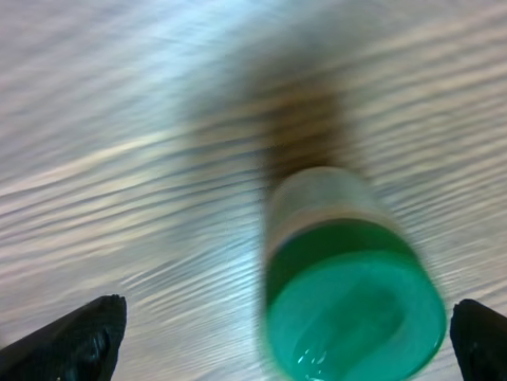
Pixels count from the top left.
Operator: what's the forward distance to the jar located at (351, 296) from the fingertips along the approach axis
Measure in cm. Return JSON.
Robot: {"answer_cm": 0.9}
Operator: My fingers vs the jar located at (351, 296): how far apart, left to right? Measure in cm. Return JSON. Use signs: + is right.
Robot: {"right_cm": 1.9}
